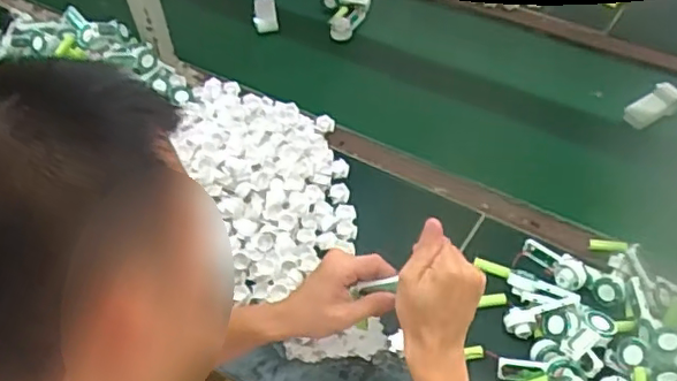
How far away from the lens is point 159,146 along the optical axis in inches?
15.84

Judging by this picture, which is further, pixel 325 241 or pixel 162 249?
pixel 325 241

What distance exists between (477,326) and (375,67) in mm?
589

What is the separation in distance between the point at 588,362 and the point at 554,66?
24.87 inches

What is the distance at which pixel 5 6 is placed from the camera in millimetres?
1512

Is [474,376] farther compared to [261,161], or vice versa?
[261,161]

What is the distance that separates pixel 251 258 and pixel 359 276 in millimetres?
331

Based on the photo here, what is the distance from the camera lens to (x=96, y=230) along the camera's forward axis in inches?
14.41

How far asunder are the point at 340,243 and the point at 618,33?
0.73 meters

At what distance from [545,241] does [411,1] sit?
2.081ft

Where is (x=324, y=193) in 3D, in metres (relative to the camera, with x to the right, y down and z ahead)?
(-0.022, 0.006, 1.022)

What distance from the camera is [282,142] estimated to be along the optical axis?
1.06 metres

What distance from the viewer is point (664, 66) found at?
1217 millimetres

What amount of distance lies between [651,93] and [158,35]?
34.11 inches

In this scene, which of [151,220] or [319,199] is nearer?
[151,220]

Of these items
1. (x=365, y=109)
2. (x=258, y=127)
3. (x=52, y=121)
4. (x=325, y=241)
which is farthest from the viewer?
(x=365, y=109)

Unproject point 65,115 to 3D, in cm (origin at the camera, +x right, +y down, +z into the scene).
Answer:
(-15.3, -4.2, 37.7)

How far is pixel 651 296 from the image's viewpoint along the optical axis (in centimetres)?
85.6

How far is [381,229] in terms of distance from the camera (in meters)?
0.99

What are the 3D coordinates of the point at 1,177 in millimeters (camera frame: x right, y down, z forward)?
(-169, -6, 337)

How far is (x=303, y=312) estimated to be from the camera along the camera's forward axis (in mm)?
641

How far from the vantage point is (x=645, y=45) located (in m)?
1.27

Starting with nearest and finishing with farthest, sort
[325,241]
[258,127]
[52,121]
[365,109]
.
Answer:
[52,121] < [325,241] < [258,127] < [365,109]
